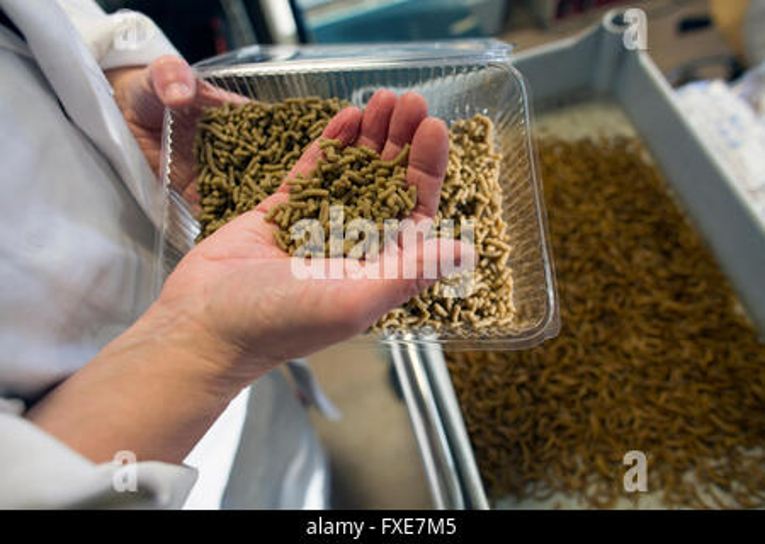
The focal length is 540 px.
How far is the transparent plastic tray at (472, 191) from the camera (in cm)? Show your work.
Opposite edges: (161, 188), (541, 188)
Physical span ≈ 21.2 cm
Apparent span = 541 − 161 = 380 px
Distance = focal length × physical span / apparent span = 540 × 21.2 / 380 = 30.1 cm
